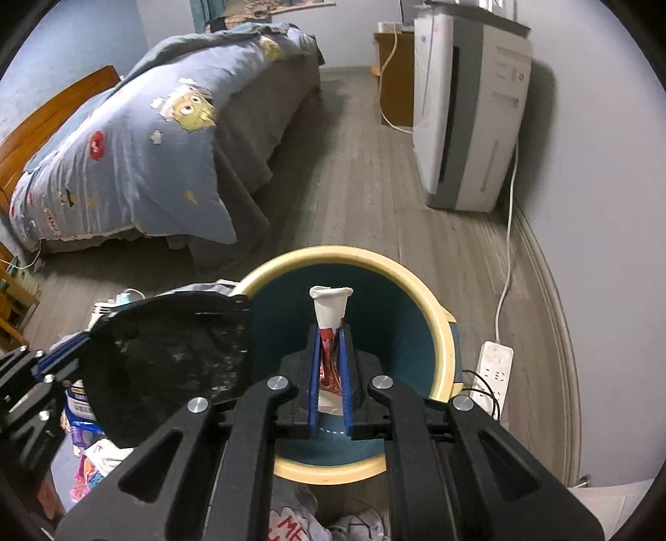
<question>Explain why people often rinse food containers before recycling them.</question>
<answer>Rinsing removes food residue that could contaminate other recyclables, cause odors or attract pests.</answer>
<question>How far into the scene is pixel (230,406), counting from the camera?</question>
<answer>70mm.</answer>
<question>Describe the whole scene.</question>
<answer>A black gripper with blue-edged fingers holds a crumpled white and red item over a round, dark teal bin with a pale yellow rim. Behind it is a bedroom with a wood-look floor, a bed with patterned blue bedding, and a tall white and grey appliance. A white power strip lies by the wall on the right, and various packages are at the lower left.</answer>
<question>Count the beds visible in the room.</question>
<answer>One bed</answer>
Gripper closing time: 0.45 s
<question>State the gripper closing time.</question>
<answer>The gripper closing time is 0.45 s.</answer>
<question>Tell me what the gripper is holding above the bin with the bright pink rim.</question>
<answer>The bin's rim is pale yellow, not pink, and the gripper is holding a crumpled white and red item above it.</answer>
